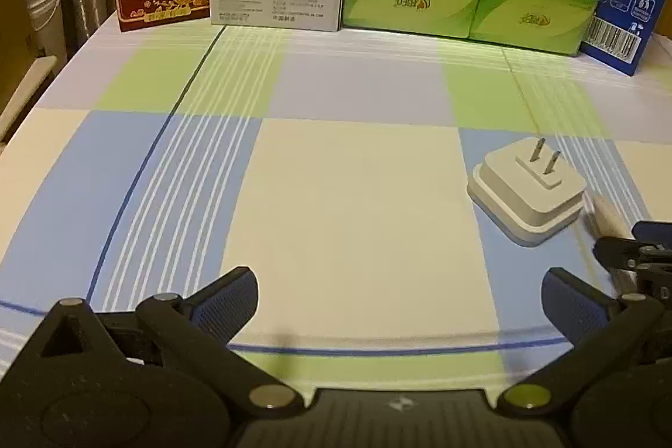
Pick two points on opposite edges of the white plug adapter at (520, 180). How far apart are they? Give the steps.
True span ~ 6.7 cm
Edges: (492, 152), (565, 226)
Span in the image = sqrt((565 - 492)**2 + (226 - 152)**2) = 104 px
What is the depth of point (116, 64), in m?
0.329
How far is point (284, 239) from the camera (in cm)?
23.7
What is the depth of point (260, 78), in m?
0.345
